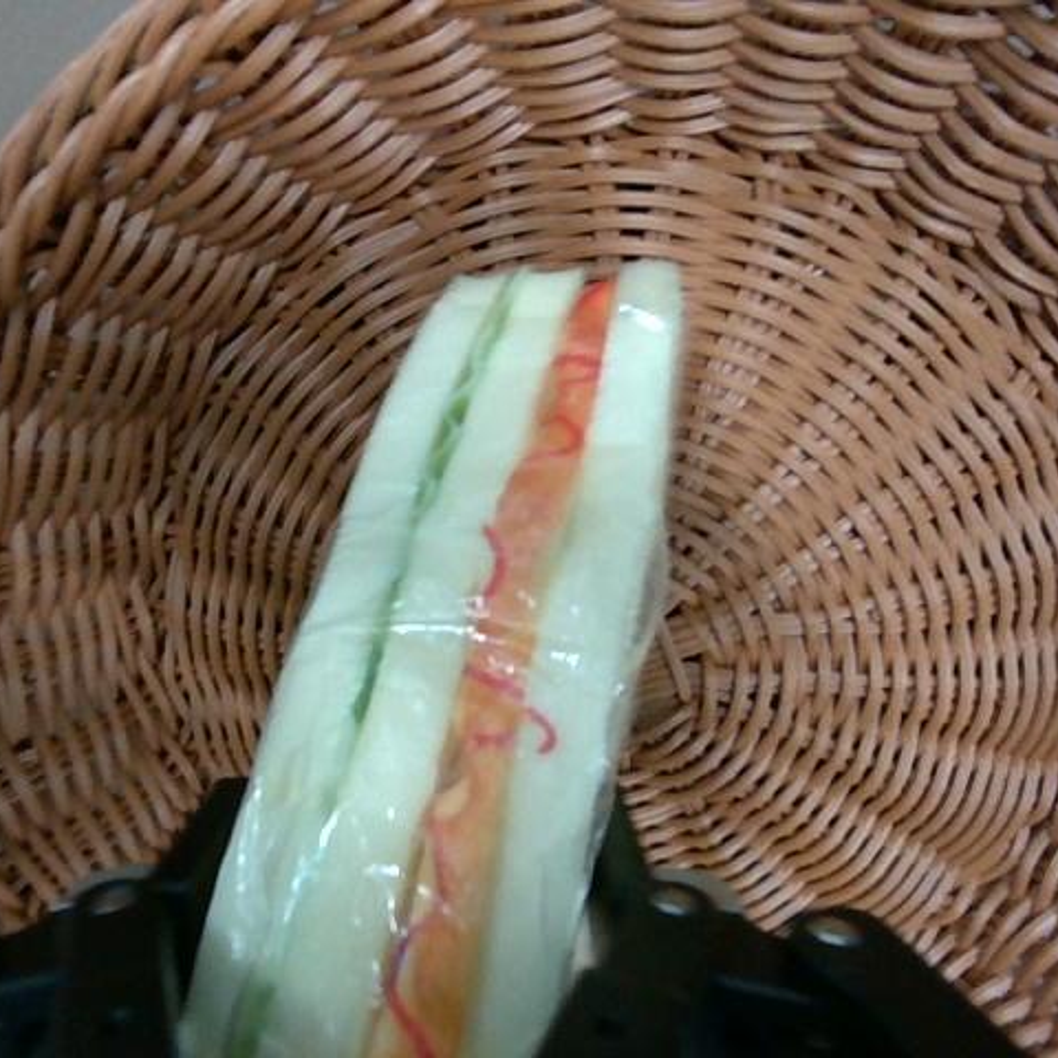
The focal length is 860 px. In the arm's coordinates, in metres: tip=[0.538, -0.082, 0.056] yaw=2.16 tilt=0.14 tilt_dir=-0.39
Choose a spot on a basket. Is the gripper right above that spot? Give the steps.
Basket: pixel (876, 441)
Where the gripper would land: (420, 814)
Offset right in the picture ≈ 0.091 m
Offset up in the picture ≈ 0.066 m
Picture right, in the arm's axes = (cos(yaw), sin(yaw)) = (cos(2.16), sin(2.16)) = (-0.556, 0.831)
Picture up, in the arm's axes = (-sin(yaw), cos(yaw)) = (-0.831, -0.556)
Move = offset right · picture right + offset up · picture up = 0.091 · (-0.556, 0.831) + 0.066 · (-0.831, -0.556) = (-0.105, 0.039) m
New position = tip + move = (0.538, -0.082) + (-0.105, 0.039) = (0.433, -0.043) m
Distance to move = √((-0.105)² + 0.039²) = 0.112 m
Lined up (within 0.02 m)? 0.112 ≥ 0.02, so no
